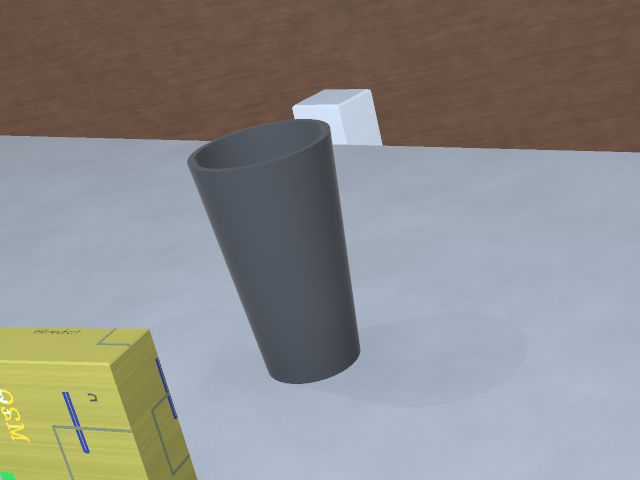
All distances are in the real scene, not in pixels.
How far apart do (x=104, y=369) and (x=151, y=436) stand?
35 mm

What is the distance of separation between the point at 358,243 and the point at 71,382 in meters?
0.283

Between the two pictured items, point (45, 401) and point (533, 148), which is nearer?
point (45, 401)

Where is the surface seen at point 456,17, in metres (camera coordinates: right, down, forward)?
(0.408, -0.665, 3.133)

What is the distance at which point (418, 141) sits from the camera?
3.291 metres

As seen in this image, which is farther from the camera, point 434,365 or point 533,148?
point 533,148

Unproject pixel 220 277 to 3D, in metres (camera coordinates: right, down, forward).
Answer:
(-0.060, 0.023, 0.634)

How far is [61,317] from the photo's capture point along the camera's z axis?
2.075 feet

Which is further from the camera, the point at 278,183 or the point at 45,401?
the point at 278,183

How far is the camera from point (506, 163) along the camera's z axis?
706mm

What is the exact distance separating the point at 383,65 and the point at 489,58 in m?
0.321

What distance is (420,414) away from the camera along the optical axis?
443mm

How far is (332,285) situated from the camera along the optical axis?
0.475 meters

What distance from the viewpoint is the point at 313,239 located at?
46.1 centimetres

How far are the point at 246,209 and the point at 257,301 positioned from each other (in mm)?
48

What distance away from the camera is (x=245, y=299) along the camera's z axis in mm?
481

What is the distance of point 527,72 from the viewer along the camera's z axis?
125.18 inches
